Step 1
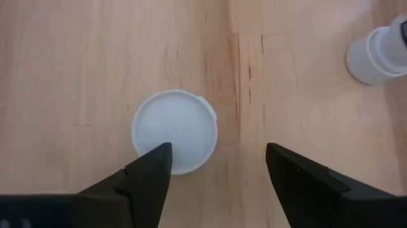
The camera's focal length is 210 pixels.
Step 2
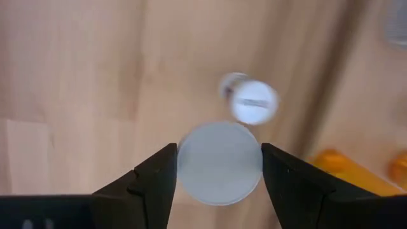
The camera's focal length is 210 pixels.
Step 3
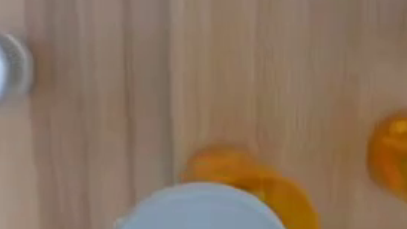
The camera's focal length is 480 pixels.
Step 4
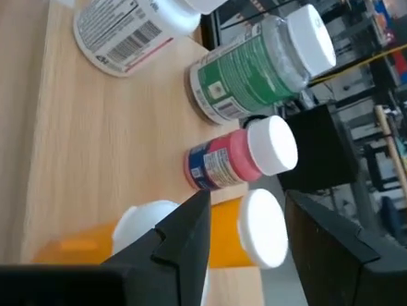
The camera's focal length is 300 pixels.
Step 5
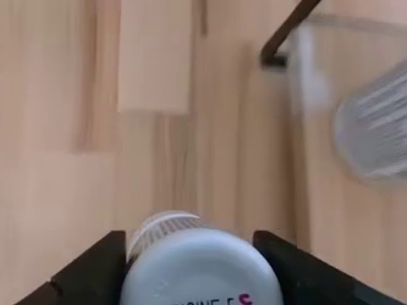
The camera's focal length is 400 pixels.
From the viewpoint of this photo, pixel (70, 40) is 224 mm away.
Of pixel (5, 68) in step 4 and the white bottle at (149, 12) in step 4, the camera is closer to the white bottle at (149, 12) in step 4.
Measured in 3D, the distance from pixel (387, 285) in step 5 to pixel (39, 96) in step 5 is 199 mm.
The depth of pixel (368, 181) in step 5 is 198 mm.
